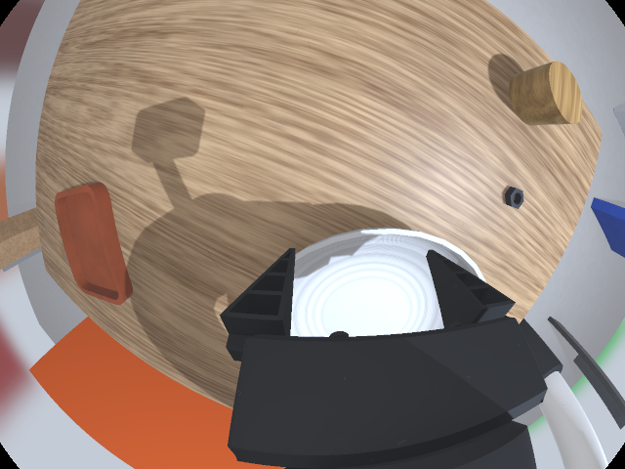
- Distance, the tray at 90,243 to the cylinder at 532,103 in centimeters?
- 47.3 centimeters
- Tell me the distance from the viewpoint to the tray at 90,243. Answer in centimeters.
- 20.3 centimeters
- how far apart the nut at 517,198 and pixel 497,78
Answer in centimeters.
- 10.2 centimeters
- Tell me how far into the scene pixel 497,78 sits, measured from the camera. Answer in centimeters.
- 11.6 centimeters
